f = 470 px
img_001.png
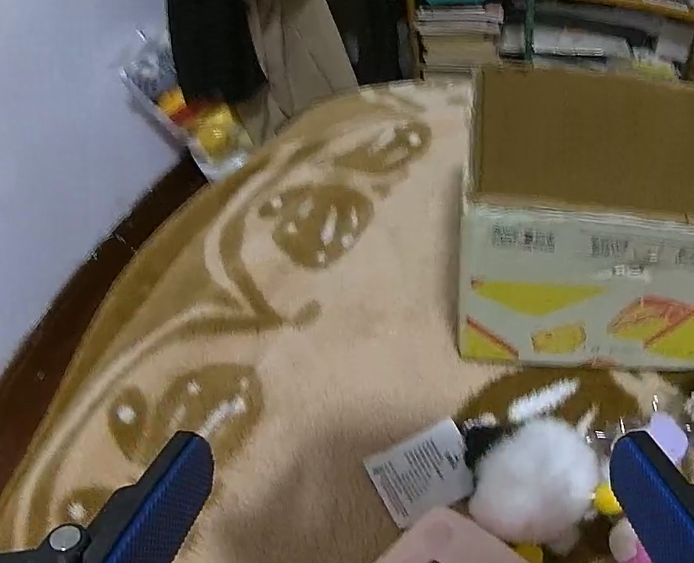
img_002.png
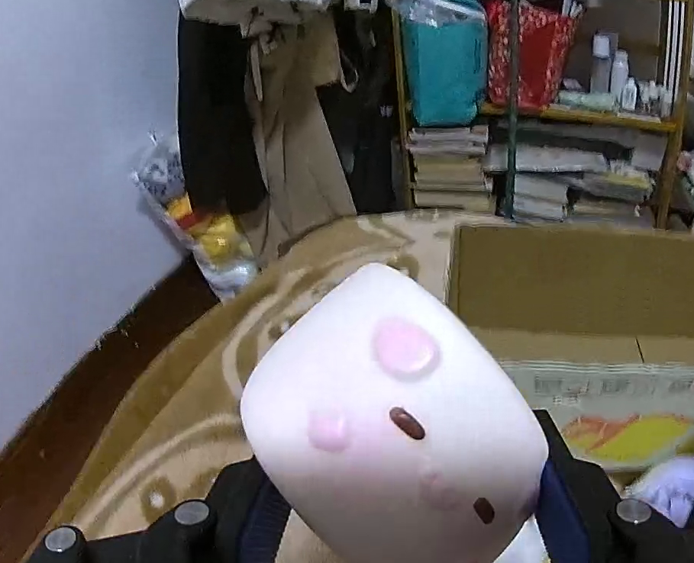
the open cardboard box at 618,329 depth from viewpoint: 0.362 metres.
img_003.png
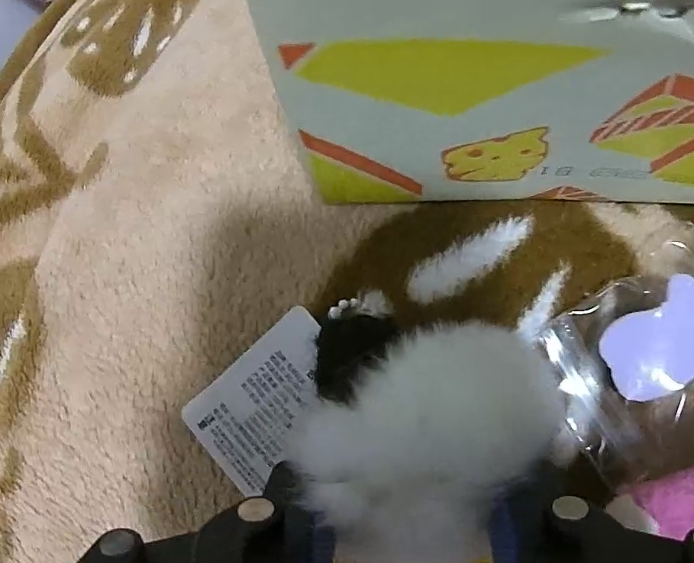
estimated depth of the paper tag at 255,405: 0.132 metres.
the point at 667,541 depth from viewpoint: 0.061 metres.
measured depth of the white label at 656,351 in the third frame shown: 0.116 metres.
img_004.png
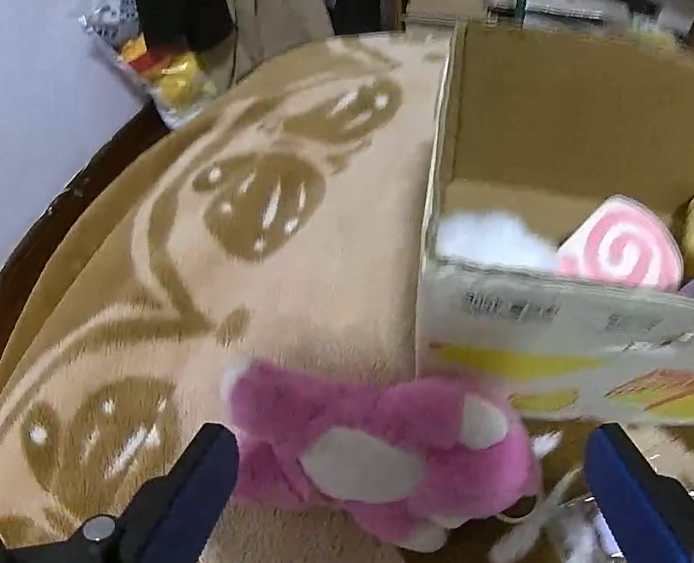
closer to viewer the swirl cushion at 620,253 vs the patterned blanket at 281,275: The swirl cushion.
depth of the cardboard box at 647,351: 0.124 metres.
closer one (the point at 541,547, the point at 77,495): The point at 541,547.
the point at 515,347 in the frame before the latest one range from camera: 0.098 metres.
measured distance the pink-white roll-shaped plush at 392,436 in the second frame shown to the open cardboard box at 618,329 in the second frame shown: 0.362 metres.
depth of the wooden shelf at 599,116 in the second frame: 0.937 metres.
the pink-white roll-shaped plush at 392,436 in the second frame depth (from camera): 0.082 metres.
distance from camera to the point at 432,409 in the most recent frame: 0.146 metres.
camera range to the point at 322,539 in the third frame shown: 0.079 metres.
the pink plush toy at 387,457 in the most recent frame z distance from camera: 0.151 metres.
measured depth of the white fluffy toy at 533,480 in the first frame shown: 0.169 metres.
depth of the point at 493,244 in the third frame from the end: 0.345 metres.
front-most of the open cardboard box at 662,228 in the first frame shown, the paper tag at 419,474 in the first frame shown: The open cardboard box.
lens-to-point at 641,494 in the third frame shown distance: 0.088 metres.
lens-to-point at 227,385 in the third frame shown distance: 0.135 metres.
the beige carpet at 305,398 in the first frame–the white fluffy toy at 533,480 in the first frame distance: 0.139 metres.
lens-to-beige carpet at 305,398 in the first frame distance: 0.264 metres.
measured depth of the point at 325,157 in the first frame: 0.447 metres.
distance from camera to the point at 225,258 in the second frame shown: 1.200 metres.
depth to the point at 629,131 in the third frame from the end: 0.975 metres.
